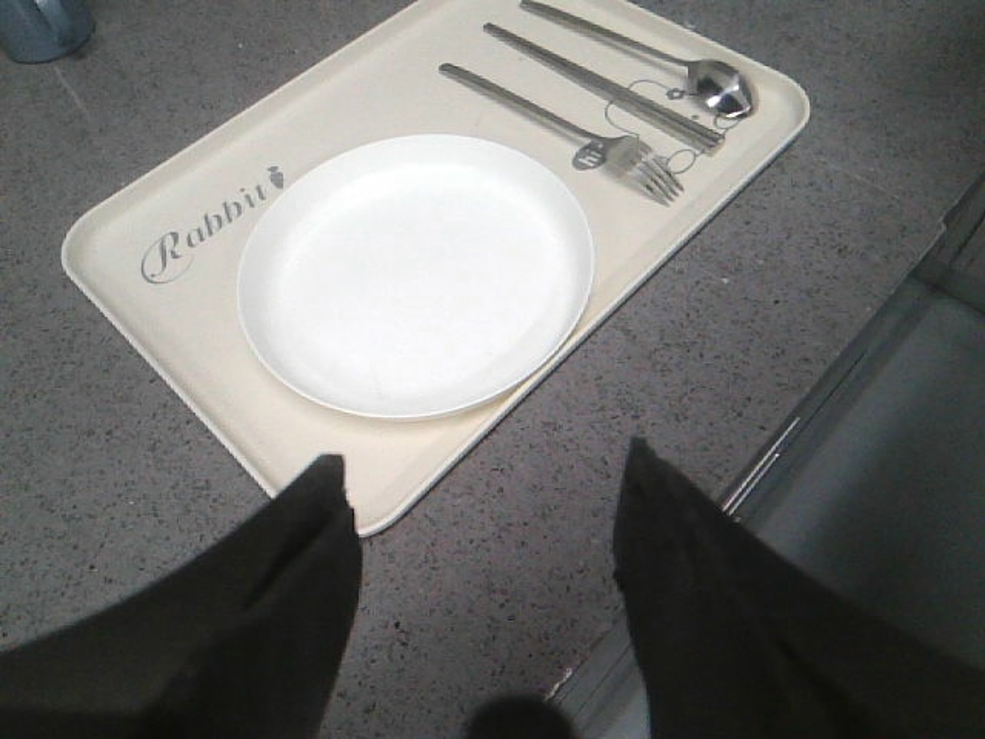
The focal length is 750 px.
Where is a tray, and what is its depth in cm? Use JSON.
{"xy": [151, 254], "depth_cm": 42.8}
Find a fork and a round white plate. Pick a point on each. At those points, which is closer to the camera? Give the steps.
Fork: at (624, 157), depth ≈ 44.3 cm
Round white plate: at (416, 276), depth ≈ 40.3 cm
Depths: 40.3 < 44.3
Closer: round white plate
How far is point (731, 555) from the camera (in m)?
0.088
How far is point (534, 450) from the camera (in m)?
0.348
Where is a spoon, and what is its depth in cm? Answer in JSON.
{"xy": [716, 80], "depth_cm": 46.3}
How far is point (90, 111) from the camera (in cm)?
50.6
